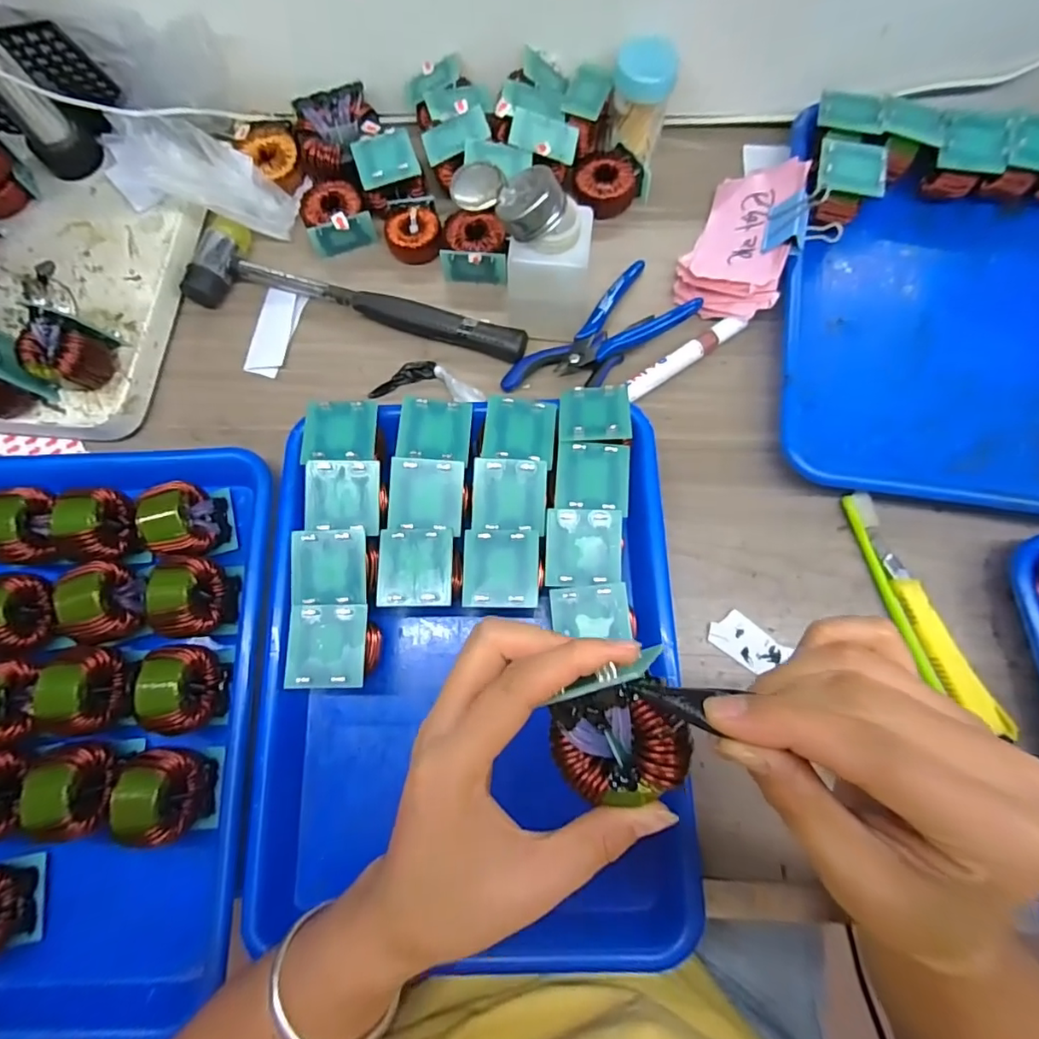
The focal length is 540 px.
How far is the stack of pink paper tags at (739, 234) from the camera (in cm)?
40.9
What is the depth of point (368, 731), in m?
0.299
